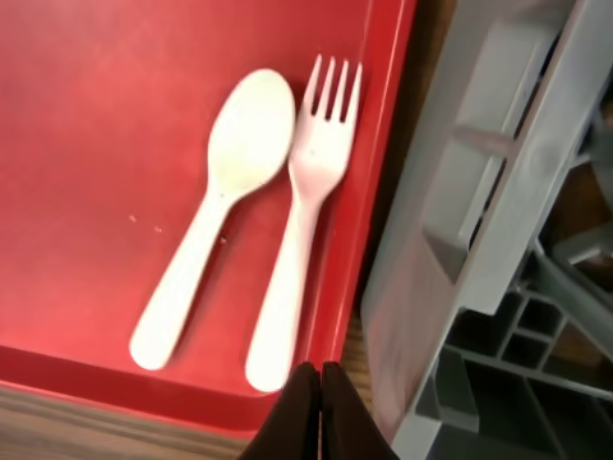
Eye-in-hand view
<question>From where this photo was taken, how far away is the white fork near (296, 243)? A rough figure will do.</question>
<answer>Roughly 18 centimetres.</answer>
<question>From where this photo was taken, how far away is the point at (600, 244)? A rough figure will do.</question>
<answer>Roughly 16 centimetres.</answer>
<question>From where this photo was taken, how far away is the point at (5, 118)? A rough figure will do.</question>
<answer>Roughly 19 centimetres.</answer>
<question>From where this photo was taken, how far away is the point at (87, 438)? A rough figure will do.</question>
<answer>Roughly 25 centimetres.</answer>
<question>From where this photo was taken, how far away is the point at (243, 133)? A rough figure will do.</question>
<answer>Roughly 17 centimetres.</answer>
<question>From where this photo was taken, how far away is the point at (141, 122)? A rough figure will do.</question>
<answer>Roughly 18 centimetres.</answer>
